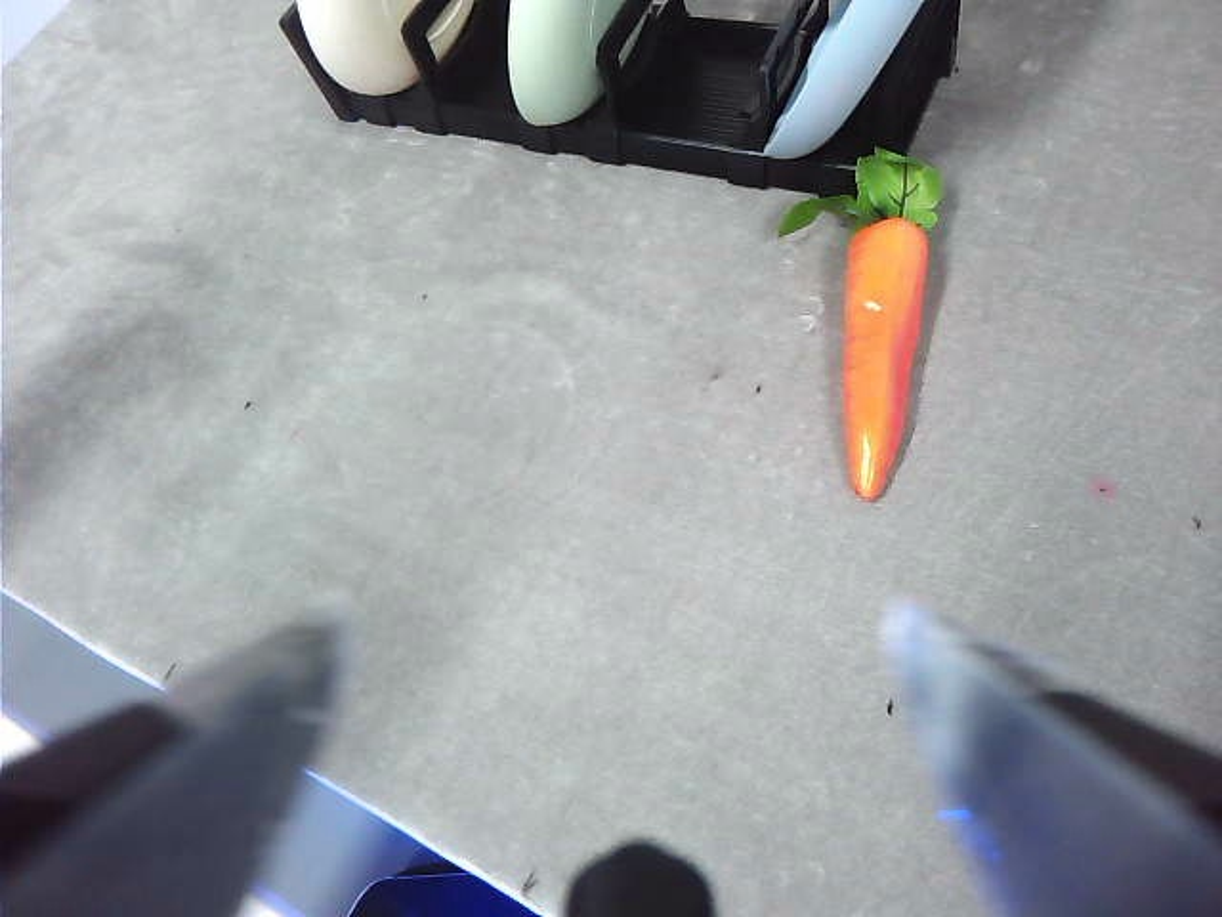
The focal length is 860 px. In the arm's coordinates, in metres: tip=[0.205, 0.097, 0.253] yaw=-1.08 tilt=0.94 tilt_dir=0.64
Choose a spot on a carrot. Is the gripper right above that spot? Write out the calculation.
Carrot: at (898, 199)
Where the gripper would land: (740, 848)
Error right in the image ≈ 0.099 m
Error up in the image ≈ 0.289 m
Image right, in the arm's axes = (cos(yaw), sin(yaw)) = (cos(-1.08), sin(-1.08)) = (0.471, -0.882)
Image up, in the arm's axes = (-sin(yaw), cos(yaw)) = (0.882, 0.471)
Move = error right × image right + error up × image up = 0.099 × (0.471, -0.882) + 0.289 × (0.882, 0.471) = (0.302, 0.049) m
Goal = tip + move = (0.205, 0.097) + (0.302, 0.049) = (0.507, 0.146) m
Distance to move = √(0.302² + 0.049²) = 0.306 m
Lined up (within 0.02 m)? 0.306 ≥ 0.02, so no
